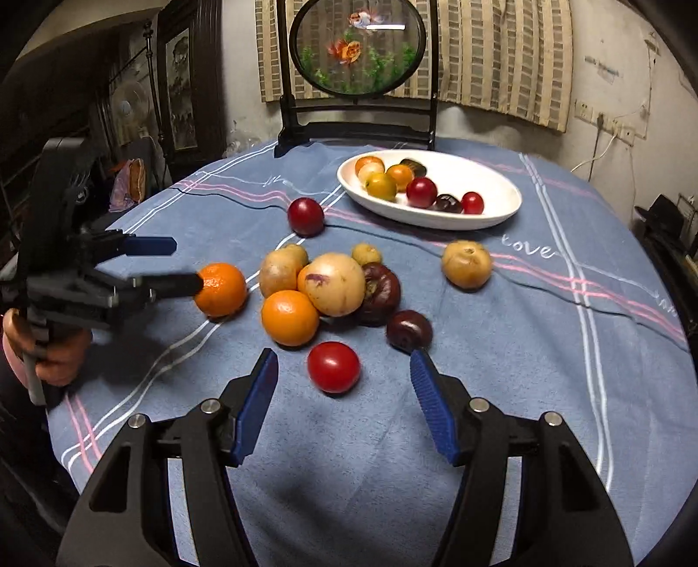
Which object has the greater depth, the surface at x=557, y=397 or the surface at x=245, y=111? That would be the surface at x=245, y=111.
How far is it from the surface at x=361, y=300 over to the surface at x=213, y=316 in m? Just about 0.119 m.
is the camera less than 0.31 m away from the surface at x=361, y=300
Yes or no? Yes
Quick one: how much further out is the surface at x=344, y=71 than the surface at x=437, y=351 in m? Roughly 0.272 m farther from the camera.
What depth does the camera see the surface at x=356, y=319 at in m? Looks like 0.199 m.
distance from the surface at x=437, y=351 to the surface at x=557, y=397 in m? ~0.098 m
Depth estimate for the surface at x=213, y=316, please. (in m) Looks like 0.194 m.
